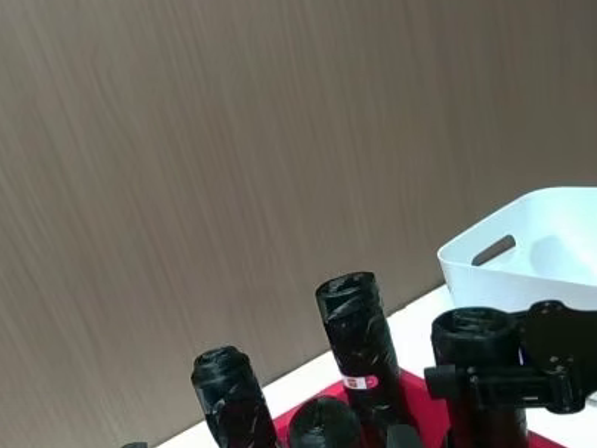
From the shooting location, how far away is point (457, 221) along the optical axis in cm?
76.2

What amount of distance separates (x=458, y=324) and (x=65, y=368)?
1.204ft

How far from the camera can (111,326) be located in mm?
541

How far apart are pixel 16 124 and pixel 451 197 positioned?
50.9 cm

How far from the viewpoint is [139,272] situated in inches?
21.65

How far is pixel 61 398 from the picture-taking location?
1.714 ft

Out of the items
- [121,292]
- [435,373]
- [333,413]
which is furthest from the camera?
[121,292]

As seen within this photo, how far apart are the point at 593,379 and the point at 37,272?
0.431m

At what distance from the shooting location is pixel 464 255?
1.948 feet

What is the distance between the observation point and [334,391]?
1.546 ft

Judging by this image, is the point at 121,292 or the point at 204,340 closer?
the point at 121,292

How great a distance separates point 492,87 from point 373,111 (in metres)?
0.187

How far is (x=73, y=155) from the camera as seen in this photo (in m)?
0.506

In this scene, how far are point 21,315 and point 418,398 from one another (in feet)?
1.145

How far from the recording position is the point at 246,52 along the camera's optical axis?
58.1cm

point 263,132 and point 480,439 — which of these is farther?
point 263,132

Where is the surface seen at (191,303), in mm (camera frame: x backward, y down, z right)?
(-582, 81, -109)

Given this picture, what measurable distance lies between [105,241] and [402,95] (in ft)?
1.229

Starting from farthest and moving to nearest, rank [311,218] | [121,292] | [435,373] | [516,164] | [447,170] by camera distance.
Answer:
[516,164], [447,170], [311,218], [121,292], [435,373]

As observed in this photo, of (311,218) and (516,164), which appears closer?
(311,218)

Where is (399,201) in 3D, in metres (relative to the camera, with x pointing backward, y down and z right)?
(-0.708, -0.025, 0.119)

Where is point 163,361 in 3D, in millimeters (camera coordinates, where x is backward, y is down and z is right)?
(-574, 139, -137)

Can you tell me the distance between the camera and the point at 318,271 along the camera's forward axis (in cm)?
65.9
